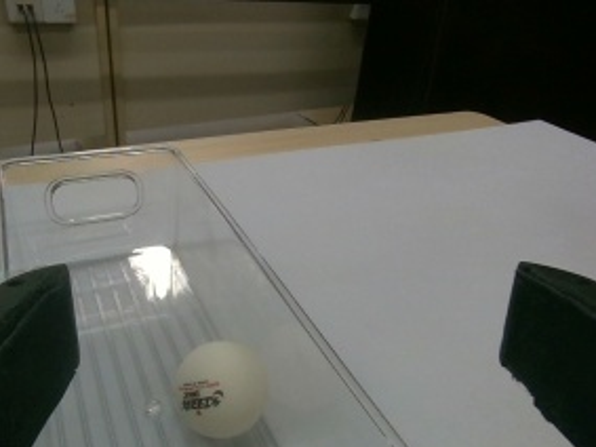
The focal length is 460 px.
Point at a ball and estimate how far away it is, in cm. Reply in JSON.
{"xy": [220, 386], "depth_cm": 17.9}
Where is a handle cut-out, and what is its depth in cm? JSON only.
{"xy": [95, 197], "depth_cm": 27.5}
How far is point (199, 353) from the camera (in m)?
0.192
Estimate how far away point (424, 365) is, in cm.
25.1
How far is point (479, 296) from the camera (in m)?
0.305
